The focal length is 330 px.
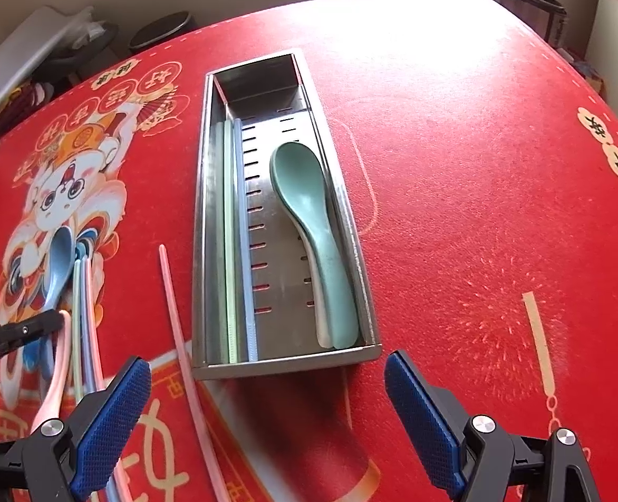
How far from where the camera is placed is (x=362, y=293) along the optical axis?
162mm

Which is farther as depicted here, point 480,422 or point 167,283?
point 167,283

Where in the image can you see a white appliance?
(22,57)

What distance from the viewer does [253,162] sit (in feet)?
0.875

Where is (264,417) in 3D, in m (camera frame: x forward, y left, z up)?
(0.176, 0.025, -0.100)

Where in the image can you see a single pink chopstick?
(187, 373)

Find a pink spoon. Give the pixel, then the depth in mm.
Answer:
(54, 388), 186 mm

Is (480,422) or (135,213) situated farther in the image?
(135,213)

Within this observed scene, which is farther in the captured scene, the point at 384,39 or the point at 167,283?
the point at 384,39

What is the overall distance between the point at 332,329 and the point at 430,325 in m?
0.064

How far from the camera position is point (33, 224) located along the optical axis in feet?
0.962

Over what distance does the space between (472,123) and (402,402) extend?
0.860 feet

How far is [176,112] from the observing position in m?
0.326

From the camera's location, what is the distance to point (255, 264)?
0.730 ft

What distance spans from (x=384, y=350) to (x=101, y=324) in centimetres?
21.4

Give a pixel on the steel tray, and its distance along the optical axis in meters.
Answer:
(202,220), 0.197 meters

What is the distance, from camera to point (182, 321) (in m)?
0.211

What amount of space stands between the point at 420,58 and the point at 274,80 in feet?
0.564

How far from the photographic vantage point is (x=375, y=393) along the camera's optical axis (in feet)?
0.573

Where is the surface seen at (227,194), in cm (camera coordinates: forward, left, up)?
(24.5, 6.2, 4.4)

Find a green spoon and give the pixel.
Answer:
(301, 187)

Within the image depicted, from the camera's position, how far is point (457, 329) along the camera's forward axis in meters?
0.184

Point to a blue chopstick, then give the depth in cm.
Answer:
(243,241), 22.7 cm
